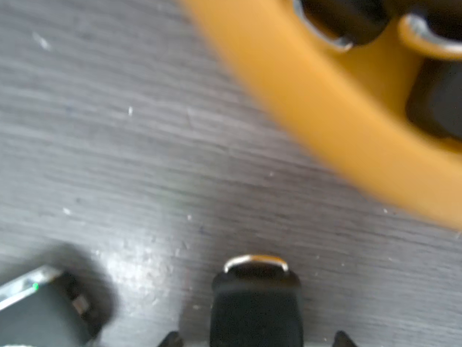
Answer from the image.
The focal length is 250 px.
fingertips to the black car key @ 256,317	1 inch.
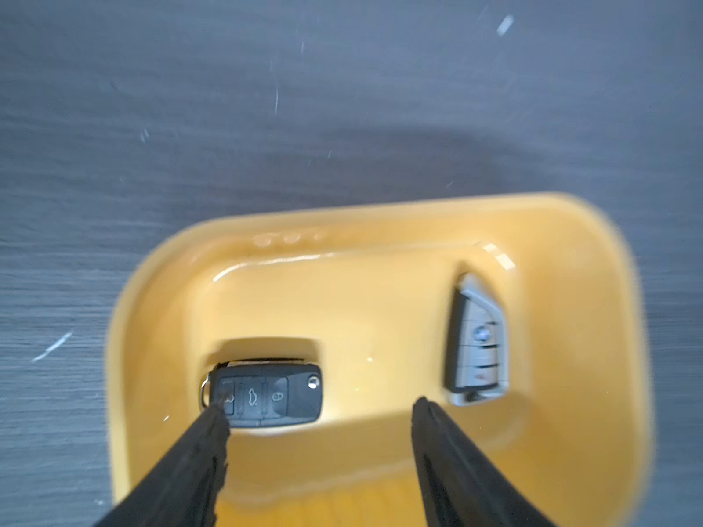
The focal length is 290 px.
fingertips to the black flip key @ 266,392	3 inches.
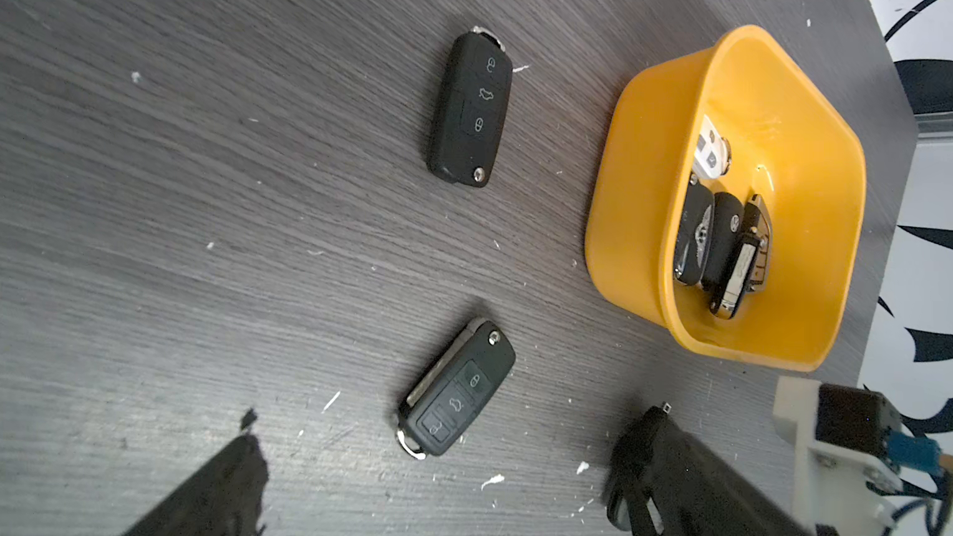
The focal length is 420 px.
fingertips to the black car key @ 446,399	4 inches.
